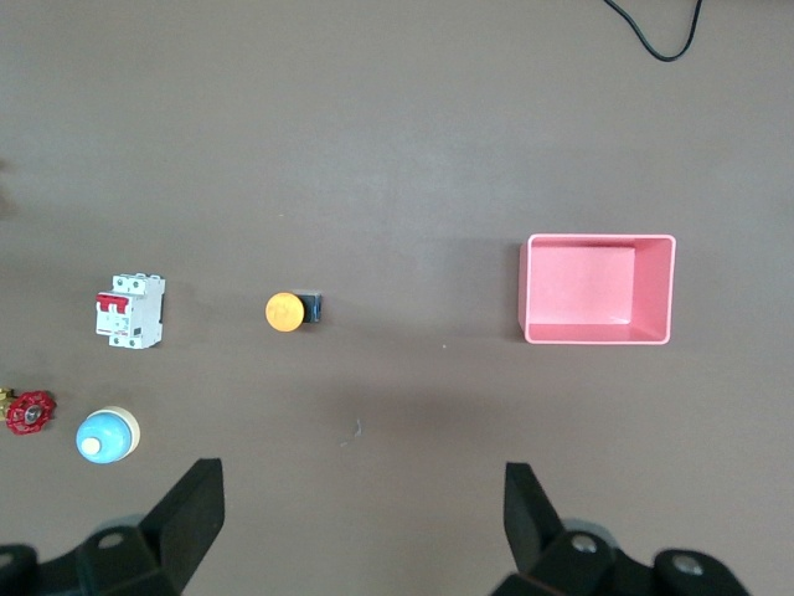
the yellow button alignment move from the gripper's centerline (centimetres; positive means right and up): [-10, 2]
TCP advance needed to reach the yellow button (centimetres): 31
